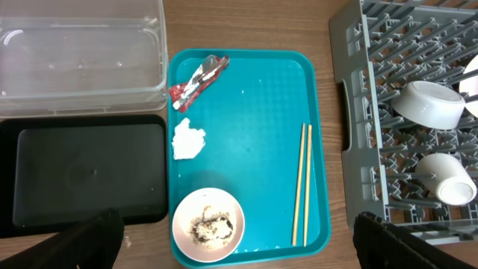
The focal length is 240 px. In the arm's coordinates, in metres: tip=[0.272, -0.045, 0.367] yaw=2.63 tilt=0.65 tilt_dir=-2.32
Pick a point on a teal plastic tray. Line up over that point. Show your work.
Teal plastic tray: pixel (251, 110)
Where the gripper would land: (204, 188)
Gap right in the image ≈ 0.091 m
Gap up in the image ≈ 0.153 m
Image right, in the arm's axes = (cos(yaw), sin(yaw)) = (cos(2.63), sin(2.63)) = (-0.872, 0.490)
Image up, in the arm's axes = (-sin(yaw), cos(yaw)) = (-0.490, -0.872)
Move = gap right × image right + gap up × image up = 0.091 × (-0.872, 0.490) + 0.153 × (-0.490, -0.872) = (-0.154, -0.089) m
Goal = tip + move = (0.272, -0.045) + (-0.154, -0.089) = (0.118, -0.134) m
Length of the move = √((-0.154)² + (-0.089)²) = 0.178 m
Already lined up (within 0.02 m)? 0.178 ≥ 0.02, so no
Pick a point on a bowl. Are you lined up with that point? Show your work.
Bowl: pixel (211, 197)
Where the gripper would land: (204, 188)
Gap right in the image ≈ 0.013 m
Gap up in the image ≈ -0.018 m
Image right, in the arm's axes = (cos(yaw), sin(yaw)) = (cos(2.63), sin(2.63)) = (-0.872, 0.490)
Image up, in the arm's axes = (-sin(yaw), cos(yaw)) = (-0.490, -0.872)
Move = gap right × image right + gap up × image up = 0.013 × (-0.872, 0.490) + (-0.018) × (-0.490, -0.872) = (-0.003, 0.022) m
Goal = tip + move = (0.272, -0.045) + (-0.003, 0.022) = (0.269, -0.023) m
Length of the move = √((-0.003)² + 0.022²) = 0.022 m
Lined up (within 0.02 m)? 0.022 ≥ 0.02, so no
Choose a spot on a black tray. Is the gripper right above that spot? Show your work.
Black tray: pixel (84, 164)
Where the gripper would land: (204, 188)
Gap right in the image ≈ -0.215 m
Gap up in the image ≈ 0.039 m
Image right, in the arm's axes = (cos(yaw), sin(yaw)) = (cos(2.63), sin(2.63)) = (-0.872, 0.490)
Image up, in the arm's axes = (-sin(yaw), cos(yaw)) = (-0.490, -0.872)
Move = gap right × image right + gap up × image up = -0.215 × (-0.872, 0.490) + 0.039 × (-0.490, -0.872) = (0.168, -0.139) m
Goal = tip + move = (0.272, -0.045) + (0.168, -0.139) = (0.440, -0.184) m
Length of the move = √(0.168² + (-0.139)²) = 0.218 m
Lined up (within 0.02 m)? 0.218 ≥ 0.02, so no
